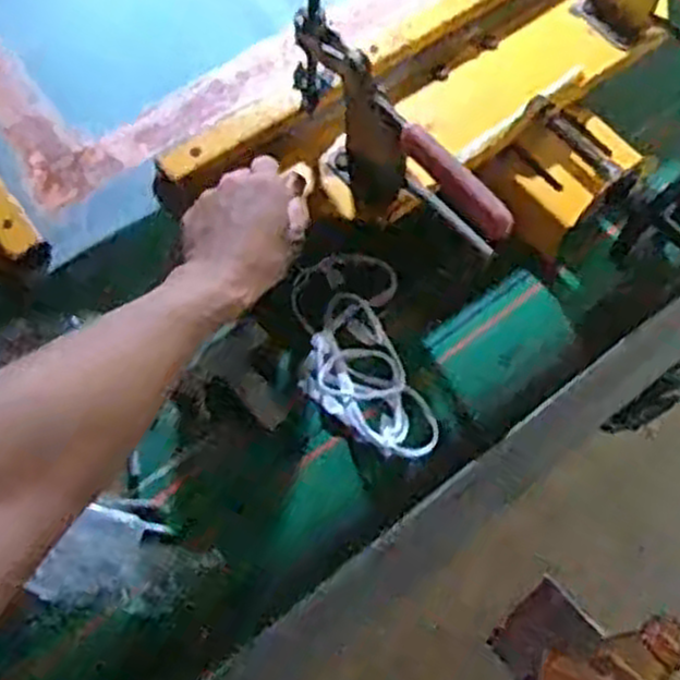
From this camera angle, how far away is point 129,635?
2.024 ft

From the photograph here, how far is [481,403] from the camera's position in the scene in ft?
2.36

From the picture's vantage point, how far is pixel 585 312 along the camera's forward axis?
716 millimetres

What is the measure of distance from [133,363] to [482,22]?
48.7 cm

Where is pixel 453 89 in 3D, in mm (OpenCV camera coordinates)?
(102, -221, 758)

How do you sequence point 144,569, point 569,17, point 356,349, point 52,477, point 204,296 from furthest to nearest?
point 569,17 → point 356,349 → point 144,569 → point 204,296 → point 52,477

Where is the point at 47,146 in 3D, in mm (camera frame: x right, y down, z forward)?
(-234, -155, 708)

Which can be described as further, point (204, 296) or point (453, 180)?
point (453, 180)

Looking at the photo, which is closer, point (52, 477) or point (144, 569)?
point (52, 477)

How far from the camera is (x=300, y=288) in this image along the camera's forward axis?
28.01 inches

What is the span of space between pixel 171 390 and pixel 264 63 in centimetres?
28.5

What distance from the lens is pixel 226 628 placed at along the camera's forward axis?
2.076 ft

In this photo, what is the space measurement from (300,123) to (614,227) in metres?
0.27

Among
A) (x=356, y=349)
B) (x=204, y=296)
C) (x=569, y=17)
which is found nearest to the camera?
(x=204, y=296)

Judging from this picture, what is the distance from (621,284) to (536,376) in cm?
10.5

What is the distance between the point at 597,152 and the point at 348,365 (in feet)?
0.91

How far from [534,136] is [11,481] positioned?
0.50 metres

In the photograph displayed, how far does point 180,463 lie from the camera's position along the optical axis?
0.67 meters

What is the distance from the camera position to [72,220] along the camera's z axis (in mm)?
681

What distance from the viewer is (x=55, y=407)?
1.486 ft

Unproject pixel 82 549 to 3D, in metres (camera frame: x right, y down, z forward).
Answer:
(-0.180, 0.147, 0.614)

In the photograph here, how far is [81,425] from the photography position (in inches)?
18.01

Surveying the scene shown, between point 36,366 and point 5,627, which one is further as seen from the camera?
point 5,627
